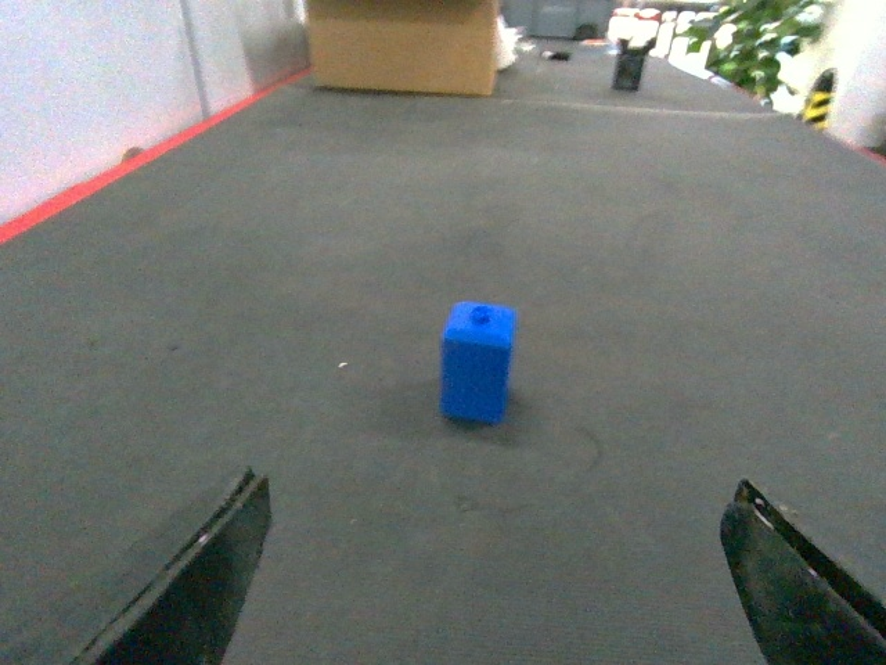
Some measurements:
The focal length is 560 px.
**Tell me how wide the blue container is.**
Roughly 0.044 m

